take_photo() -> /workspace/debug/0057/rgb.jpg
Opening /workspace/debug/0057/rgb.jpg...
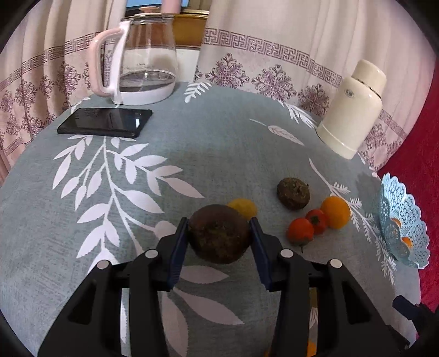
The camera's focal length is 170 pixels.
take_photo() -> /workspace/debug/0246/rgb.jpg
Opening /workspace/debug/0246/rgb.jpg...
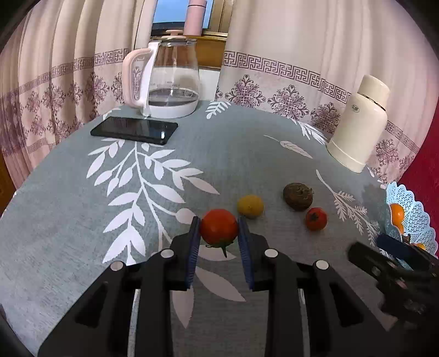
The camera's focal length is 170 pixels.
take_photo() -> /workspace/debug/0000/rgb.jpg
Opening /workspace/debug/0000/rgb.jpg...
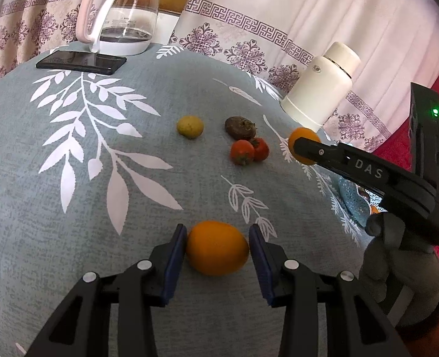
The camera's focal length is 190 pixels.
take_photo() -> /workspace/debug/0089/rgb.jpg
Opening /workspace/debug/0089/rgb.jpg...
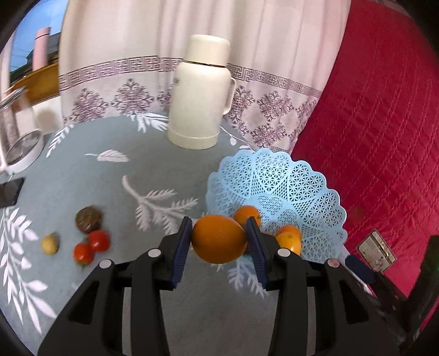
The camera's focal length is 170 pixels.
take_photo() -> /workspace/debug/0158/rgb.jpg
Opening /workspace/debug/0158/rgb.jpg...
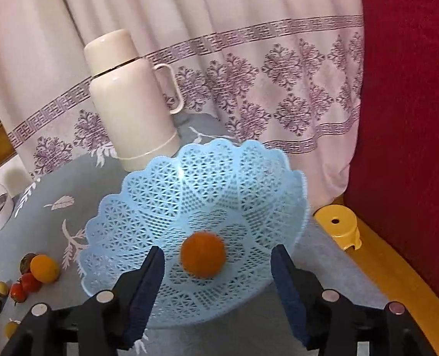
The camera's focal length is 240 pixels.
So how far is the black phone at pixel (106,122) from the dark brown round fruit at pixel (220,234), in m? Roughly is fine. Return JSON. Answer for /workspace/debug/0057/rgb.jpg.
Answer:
{"result_m": 0.24}
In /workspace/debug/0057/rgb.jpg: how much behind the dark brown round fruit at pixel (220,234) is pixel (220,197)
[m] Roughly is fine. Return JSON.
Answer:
{"result_m": 0.07}
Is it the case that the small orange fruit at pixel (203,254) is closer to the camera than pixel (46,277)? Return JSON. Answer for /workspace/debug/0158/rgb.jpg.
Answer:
{"result": true}
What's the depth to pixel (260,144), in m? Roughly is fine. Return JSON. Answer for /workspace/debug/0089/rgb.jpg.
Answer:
{"result_m": 0.82}
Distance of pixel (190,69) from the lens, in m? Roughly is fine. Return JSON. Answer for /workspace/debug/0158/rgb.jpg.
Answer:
{"result_m": 0.62}
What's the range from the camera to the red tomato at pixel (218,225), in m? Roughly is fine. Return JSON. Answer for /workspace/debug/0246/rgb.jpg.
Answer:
{"result_m": 0.11}
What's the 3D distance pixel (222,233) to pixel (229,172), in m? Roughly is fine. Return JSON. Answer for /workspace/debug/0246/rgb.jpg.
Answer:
{"result_m": 0.13}
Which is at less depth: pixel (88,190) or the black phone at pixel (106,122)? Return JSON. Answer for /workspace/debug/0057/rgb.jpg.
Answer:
{"result": "pixel (88,190)"}
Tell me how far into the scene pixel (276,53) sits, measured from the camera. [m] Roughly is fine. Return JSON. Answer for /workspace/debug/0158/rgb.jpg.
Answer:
{"result_m": 0.61}
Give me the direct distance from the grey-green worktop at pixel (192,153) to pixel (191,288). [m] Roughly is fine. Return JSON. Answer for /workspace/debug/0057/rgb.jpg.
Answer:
{"result_m": 0.15}
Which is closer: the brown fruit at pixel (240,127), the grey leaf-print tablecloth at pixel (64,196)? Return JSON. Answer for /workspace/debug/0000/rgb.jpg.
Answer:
{"result": "grey leaf-print tablecloth"}
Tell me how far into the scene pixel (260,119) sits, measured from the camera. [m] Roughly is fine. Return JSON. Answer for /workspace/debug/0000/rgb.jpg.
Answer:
{"result_m": 0.31}
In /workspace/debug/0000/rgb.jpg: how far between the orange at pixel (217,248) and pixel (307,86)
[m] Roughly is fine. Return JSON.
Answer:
{"result_m": 0.43}
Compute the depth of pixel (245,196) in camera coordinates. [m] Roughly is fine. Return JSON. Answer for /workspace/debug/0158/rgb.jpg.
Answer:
{"result_m": 0.25}
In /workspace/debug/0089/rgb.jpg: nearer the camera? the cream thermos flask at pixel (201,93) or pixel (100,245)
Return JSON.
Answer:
{"result": "pixel (100,245)"}
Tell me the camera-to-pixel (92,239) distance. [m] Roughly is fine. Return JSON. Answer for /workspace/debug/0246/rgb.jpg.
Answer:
{"result_m": 0.12}
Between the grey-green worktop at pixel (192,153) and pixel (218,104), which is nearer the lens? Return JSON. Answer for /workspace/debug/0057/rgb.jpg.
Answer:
{"result": "grey-green worktop at pixel (192,153)"}
